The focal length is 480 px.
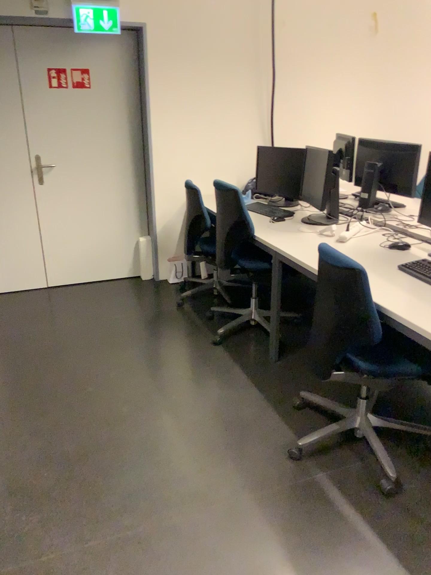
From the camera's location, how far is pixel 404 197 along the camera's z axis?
3.32 meters

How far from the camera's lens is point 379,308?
191 centimetres

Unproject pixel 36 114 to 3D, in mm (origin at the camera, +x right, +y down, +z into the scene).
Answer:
(-1355, -1264, 3609)

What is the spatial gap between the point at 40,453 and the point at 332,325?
4.64 ft

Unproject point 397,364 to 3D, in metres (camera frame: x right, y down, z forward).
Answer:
(0.75, 0.34, 1.96)

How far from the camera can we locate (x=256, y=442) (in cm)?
221

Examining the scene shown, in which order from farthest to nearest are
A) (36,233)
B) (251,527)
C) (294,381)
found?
(36,233) > (294,381) > (251,527)

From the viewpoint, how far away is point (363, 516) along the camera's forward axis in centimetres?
182

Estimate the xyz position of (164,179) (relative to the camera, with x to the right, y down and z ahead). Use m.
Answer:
(-0.42, -0.84, 3.96)

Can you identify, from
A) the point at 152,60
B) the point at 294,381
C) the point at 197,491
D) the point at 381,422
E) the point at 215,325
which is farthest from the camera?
the point at 152,60

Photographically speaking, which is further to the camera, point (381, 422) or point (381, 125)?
point (381, 125)

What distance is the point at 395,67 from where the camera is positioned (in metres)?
4.34

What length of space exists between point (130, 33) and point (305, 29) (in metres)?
1.45

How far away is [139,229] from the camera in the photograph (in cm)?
417

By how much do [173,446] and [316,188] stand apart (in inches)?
68.5

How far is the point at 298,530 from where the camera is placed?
1.76 meters

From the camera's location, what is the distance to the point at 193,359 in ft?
9.68

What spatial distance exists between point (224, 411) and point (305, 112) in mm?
2880

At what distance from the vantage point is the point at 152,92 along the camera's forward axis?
3.69m

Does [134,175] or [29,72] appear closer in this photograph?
[29,72]

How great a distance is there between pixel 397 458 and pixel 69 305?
8.47ft

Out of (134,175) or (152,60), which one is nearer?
(152,60)

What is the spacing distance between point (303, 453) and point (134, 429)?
807 mm
